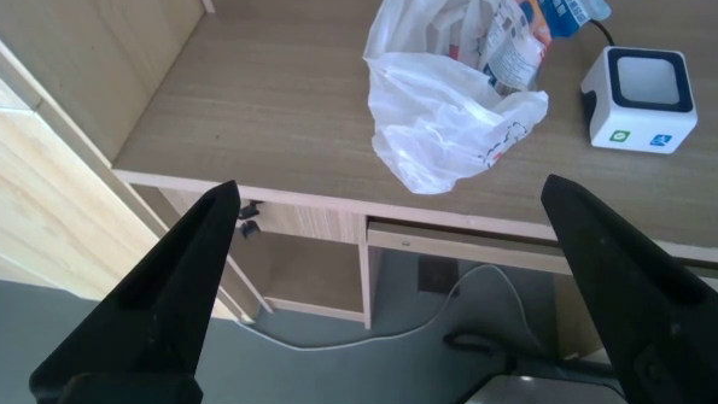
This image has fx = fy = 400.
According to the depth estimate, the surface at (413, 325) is 103.4 centimetres from the camera.
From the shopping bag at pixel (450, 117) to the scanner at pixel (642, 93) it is 23.2 centimetres.
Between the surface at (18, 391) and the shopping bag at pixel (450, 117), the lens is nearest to the shopping bag at pixel (450, 117).
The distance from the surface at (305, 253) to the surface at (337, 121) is 58.1 centimetres.
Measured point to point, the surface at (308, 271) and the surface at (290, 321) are 15.5 centimetres apart.
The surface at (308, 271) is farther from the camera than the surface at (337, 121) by 49.7 centimetres.
